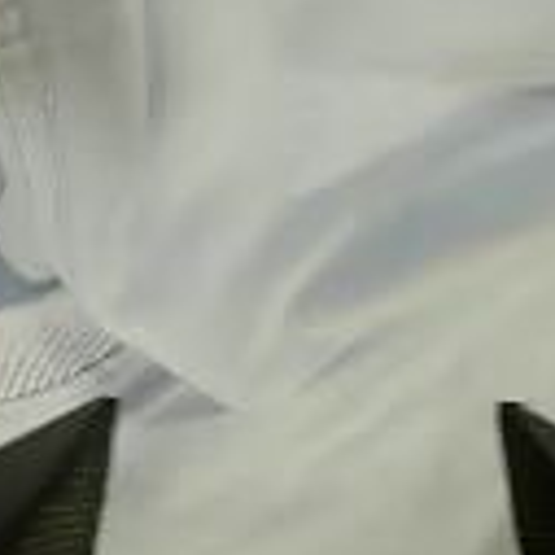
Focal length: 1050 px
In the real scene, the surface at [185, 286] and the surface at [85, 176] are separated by 36 mm, point to point.
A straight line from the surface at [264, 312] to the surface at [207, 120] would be 51 mm long.
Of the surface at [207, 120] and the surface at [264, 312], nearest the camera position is the surface at [207, 120].
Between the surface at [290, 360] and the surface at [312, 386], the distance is 12 mm.
